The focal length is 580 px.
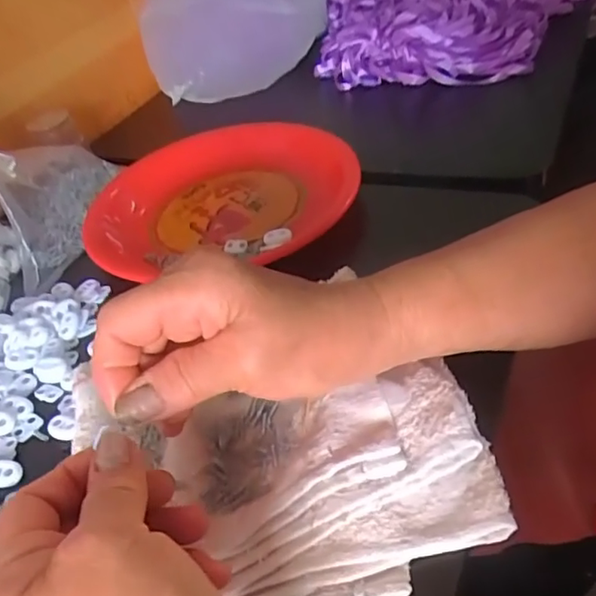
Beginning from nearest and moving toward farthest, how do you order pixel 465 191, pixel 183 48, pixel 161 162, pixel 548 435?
pixel 465 191, pixel 161 162, pixel 183 48, pixel 548 435

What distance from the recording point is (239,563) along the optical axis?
254mm

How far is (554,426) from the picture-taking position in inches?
42.39

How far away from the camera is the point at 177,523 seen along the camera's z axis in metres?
0.244

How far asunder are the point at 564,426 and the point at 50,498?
3.440 feet

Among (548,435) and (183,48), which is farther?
(548,435)

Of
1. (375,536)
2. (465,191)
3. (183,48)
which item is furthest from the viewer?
(183,48)

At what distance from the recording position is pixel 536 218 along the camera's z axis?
33.1 centimetres

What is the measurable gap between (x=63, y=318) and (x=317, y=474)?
0.789 feet

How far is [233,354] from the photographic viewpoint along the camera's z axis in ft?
0.740

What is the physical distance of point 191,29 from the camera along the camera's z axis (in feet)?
2.494

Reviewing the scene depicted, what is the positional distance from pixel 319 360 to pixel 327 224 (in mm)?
209

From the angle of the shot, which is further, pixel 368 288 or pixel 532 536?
pixel 532 536

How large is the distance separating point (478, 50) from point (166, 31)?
40.6cm

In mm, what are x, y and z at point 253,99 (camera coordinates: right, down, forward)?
(-53, -235, 692)

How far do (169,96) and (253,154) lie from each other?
0.147 meters

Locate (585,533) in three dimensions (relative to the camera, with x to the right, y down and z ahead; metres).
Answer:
(0.533, 0.435, 1.072)

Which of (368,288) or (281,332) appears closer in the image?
(281,332)

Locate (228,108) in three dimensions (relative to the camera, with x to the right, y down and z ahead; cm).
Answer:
(-8.1, -22.1, 68.2)

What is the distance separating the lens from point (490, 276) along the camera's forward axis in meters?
0.285

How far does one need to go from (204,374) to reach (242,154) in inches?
14.40

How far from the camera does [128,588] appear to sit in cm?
16.8

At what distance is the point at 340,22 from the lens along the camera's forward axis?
0.789 metres
